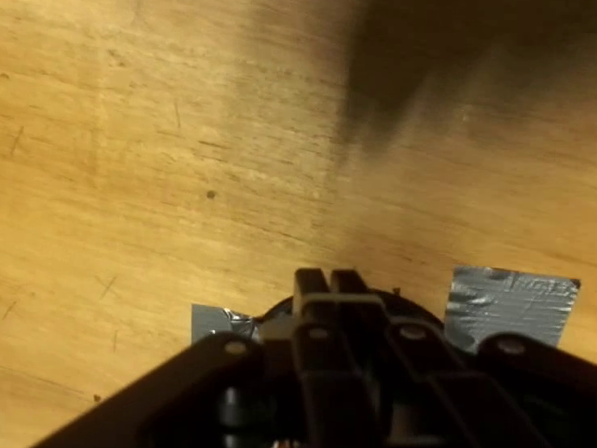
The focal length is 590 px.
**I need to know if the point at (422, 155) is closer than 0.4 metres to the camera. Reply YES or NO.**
YES

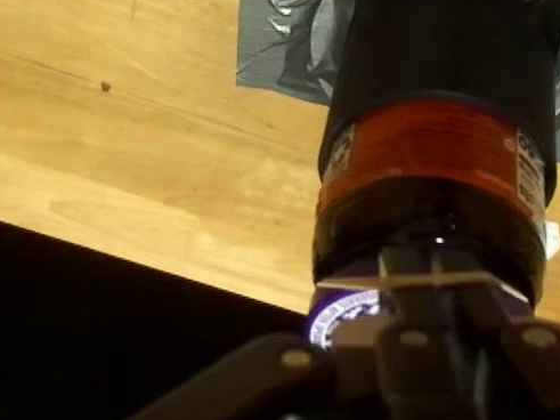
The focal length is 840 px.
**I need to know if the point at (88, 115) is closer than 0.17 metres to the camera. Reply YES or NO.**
NO

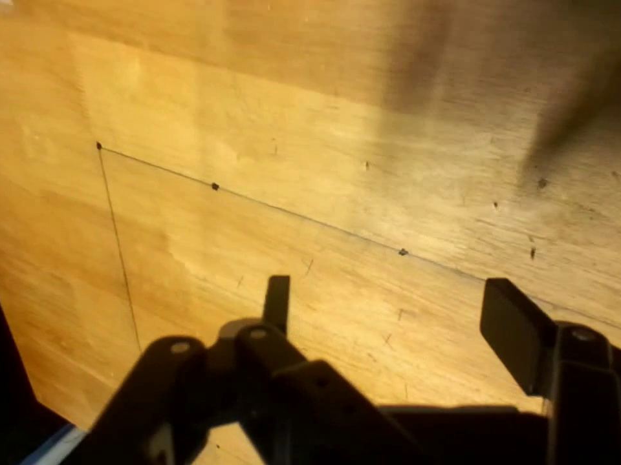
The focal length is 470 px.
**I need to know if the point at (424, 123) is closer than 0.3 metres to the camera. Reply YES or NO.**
YES

